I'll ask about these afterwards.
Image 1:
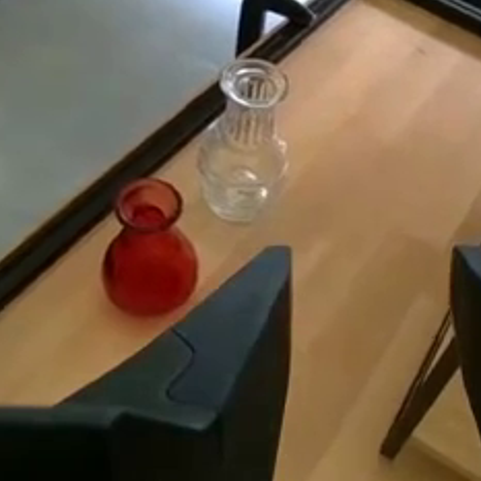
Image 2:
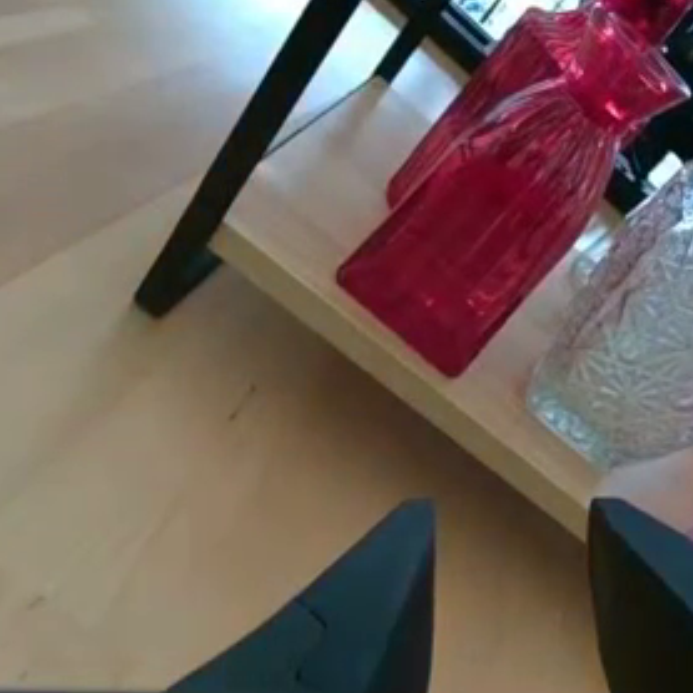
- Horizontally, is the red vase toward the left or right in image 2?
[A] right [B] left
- A
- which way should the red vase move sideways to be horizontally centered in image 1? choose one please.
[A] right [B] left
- A
